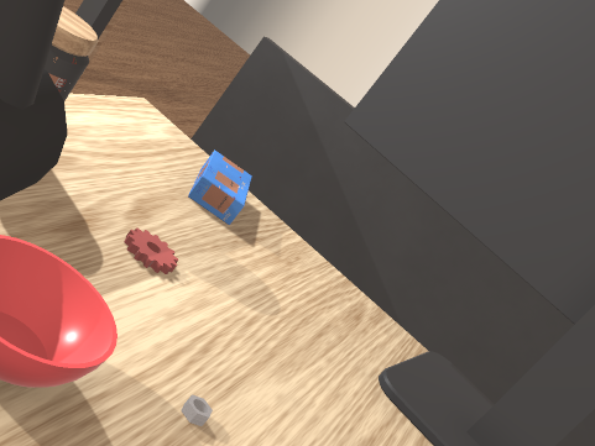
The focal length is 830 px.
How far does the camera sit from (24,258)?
1.534 ft

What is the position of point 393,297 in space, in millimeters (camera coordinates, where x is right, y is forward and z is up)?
(128, 1140, -100)

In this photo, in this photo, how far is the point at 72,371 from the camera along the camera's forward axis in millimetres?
405

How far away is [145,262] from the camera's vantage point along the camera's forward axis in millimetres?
626

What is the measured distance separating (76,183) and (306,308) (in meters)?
0.241

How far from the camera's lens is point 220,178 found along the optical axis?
0.818 metres

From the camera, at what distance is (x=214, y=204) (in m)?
0.800

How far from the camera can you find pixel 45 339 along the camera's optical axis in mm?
464

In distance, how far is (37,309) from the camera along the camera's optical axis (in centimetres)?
47.1

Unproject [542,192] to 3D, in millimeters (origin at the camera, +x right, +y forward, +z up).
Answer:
(211, 745, 27)

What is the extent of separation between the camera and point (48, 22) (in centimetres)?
25.0
